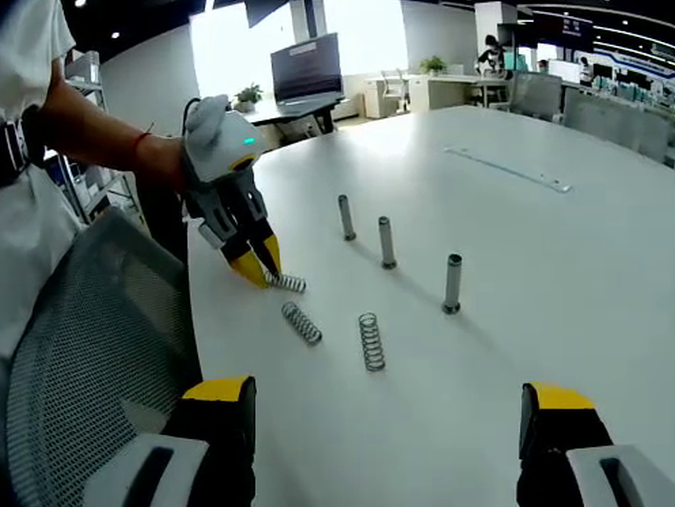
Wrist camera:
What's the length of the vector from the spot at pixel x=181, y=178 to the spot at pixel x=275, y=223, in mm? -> 203
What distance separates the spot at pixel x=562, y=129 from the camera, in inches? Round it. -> 27
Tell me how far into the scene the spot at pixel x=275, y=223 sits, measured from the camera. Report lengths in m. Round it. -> 0.44
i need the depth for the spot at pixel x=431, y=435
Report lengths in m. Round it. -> 0.16
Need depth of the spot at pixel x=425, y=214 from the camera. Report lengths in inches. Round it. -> 15
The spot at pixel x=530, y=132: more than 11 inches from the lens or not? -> Yes
